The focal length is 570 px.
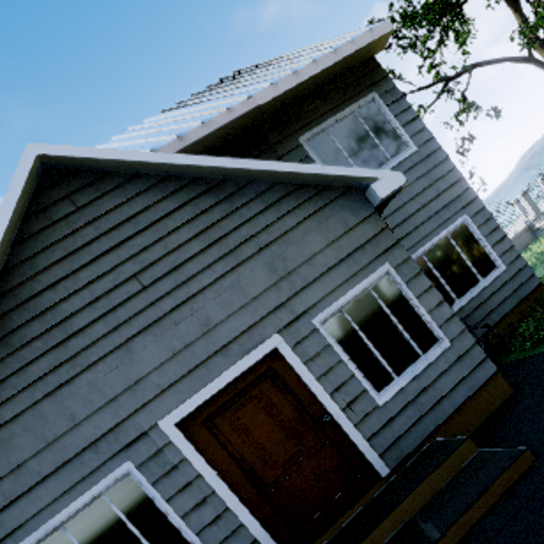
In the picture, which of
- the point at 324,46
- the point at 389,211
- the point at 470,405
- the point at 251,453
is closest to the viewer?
the point at 251,453

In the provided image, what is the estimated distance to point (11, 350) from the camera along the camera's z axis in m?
6.64

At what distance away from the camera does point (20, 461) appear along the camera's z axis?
20.6 feet

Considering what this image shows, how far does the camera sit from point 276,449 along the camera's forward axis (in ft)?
22.0

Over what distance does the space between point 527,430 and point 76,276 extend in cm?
537

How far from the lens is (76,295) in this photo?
693cm

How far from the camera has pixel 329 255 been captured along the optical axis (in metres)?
7.50

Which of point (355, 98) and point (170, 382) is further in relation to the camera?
point (355, 98)

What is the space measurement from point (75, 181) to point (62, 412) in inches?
104

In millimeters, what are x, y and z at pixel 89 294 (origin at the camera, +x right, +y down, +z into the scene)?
(-1974, 313, 6953)

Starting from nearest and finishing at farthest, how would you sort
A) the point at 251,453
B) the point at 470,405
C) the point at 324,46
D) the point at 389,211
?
the point at 251,453
the point at 470,405
the point at 389,211
the point at 324,46

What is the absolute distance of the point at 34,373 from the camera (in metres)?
6.60

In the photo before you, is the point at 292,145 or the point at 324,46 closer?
the point at 292,145

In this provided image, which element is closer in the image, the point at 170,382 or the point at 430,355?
the point at 170,382

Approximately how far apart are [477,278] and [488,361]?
412cm

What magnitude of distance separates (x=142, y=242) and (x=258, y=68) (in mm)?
9106

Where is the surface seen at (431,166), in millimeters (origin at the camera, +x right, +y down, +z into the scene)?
(3282, -2104, 11678)

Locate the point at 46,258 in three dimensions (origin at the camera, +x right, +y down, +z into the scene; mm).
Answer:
(-2394, -64, 7017)

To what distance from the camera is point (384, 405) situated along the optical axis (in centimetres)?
697

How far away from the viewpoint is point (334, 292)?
736 cm

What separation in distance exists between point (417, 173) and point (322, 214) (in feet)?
15.3

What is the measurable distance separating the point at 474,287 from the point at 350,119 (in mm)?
4086

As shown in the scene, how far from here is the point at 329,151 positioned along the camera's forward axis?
11.5m
